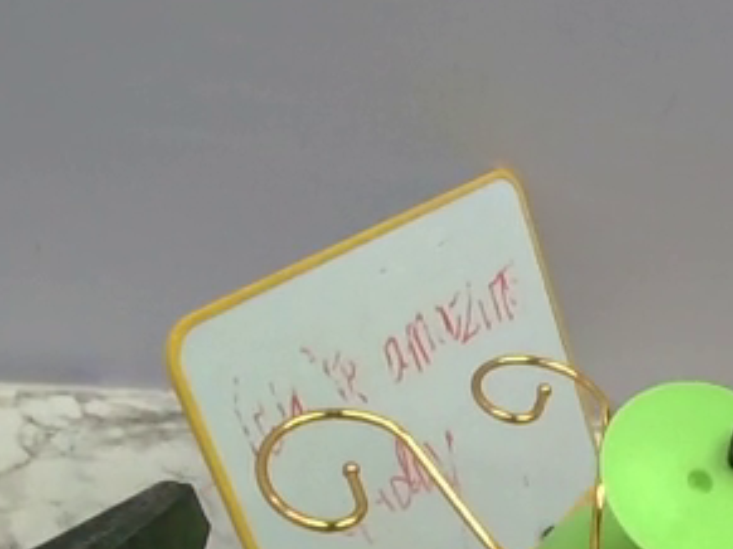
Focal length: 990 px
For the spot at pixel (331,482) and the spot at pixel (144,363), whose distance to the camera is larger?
The spot at pixel (144,363)
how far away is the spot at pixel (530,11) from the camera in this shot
70.0 centimetres
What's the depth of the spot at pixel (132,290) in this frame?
80.8 centimetres
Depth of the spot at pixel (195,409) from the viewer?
54.3 centimetres
